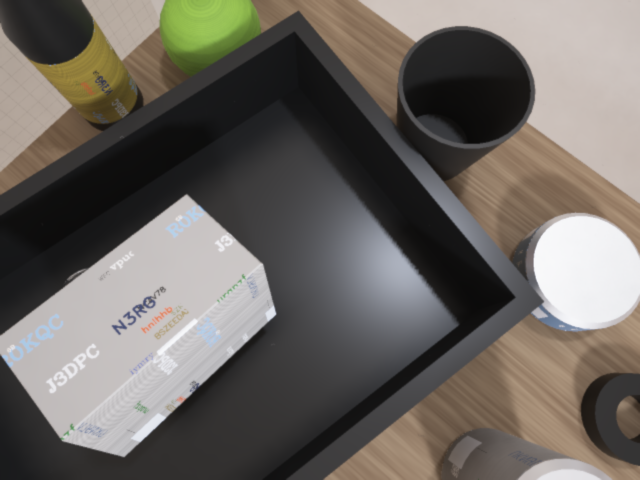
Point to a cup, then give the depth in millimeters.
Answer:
(462, 96), 380 millimeters

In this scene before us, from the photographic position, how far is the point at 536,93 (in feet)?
4.809

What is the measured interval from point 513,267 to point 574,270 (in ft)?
0.236

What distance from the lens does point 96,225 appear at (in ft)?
1.261

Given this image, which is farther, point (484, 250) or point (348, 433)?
point (484, 250)

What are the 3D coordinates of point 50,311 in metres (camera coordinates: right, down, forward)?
(-0.138, 0.037, 0.248)

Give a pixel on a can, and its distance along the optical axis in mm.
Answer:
(580, 272), 345 mm

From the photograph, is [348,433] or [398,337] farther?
[398,337]

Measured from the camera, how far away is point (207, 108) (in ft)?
1.172

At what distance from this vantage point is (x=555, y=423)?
0.353 m

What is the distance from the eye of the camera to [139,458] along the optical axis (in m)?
0.343

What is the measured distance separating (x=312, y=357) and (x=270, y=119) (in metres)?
0.197

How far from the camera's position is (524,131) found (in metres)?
0.410

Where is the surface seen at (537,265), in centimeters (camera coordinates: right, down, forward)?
(15.5, 1.8, 34.6)

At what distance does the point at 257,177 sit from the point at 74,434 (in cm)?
23.0

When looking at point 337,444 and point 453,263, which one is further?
point 453,263

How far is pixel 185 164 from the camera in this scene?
1.304ft

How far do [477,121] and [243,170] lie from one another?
0.191 meters

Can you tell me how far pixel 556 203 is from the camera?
1.294ft
